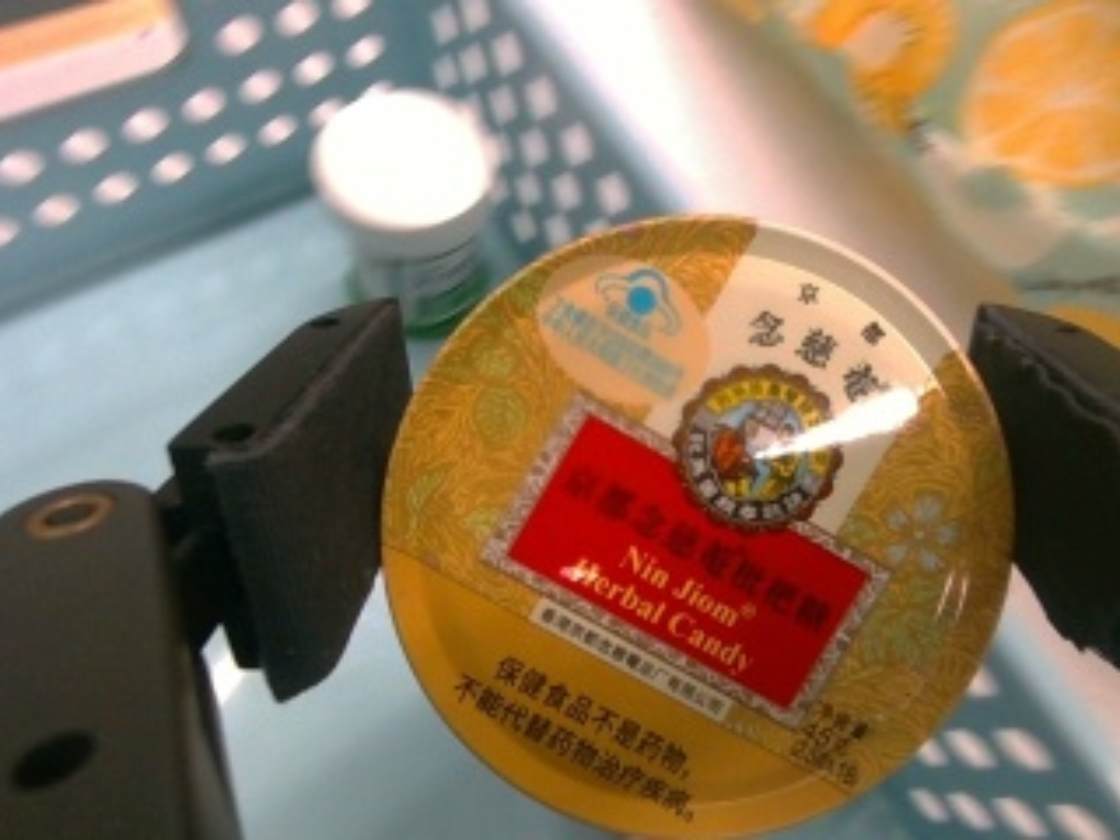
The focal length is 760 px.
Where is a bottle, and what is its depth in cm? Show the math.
Location: (404, 148)
Endpoints: (334, 210), (488, 210)
Apparent size = 488 − 334 = 154 px
True size ≈ 3.4 cm
Distance from the camera = focal length × true size ÷ apparent size = 760 × 3.4 ÷ 154 = 16.8 cm
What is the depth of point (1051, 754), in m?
0.133
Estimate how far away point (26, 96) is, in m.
0.170
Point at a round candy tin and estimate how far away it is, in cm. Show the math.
Location: (701, 516)
Endpoints: (386, 526), (1009, 526)
Apparent size = 1009 − 386 = 623 px
True size ≈ 6.4 cm
Distance from the camera = focal length × true size ÷ apparent size = 760 × 6.4 ÷ 623 = 7.8 cm
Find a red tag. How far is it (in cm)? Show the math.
Location: (740, 596)
Endpoints: (546, 484), (828, 645)
Apparent size = √((828 − 546)² + (645 − 484)²) = 325 px
True size ≈ 3.3 cm
Distance from the camera = focal length × true size ÷ apparent size = 760 × 3.3 ÷ 325 = 7.7 cm
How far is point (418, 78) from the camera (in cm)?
22.2
